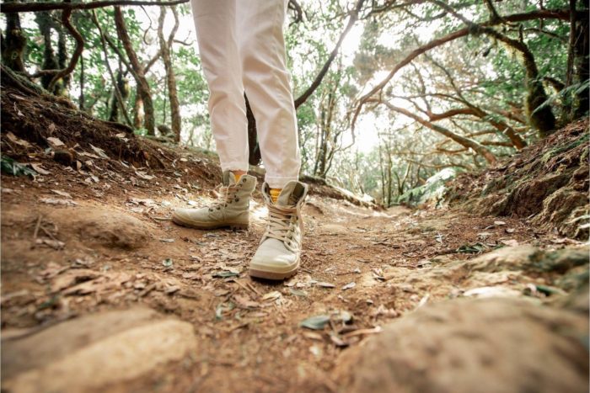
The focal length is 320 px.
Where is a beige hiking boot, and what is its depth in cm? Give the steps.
Pixel: (281, 234)
Edges: (270, 278), (293, 181)
Apparent size = sqrt((293 - 270)^2 + (278 - 181)^2) = 100 px
Actual size ≈ 24.2 cm
Depth = focal length * actual size / apparent size = 320 * 24.2 / 100 = 77.4 cm
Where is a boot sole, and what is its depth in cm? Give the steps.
Pixel: (209, 227)
Edges: (172, 221), (247, 228)
Apparent size = sqrt((247 - 172)^2 + (228 - 221)^2) = 75 px
Actual size ≈ 24.6 cm
Depth = focal length * actual size / apparent size = 320 * 24.6 / 75 = 105.0 cm
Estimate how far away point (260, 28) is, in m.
0.724
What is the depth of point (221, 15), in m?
0.886
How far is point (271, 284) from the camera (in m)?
0.675
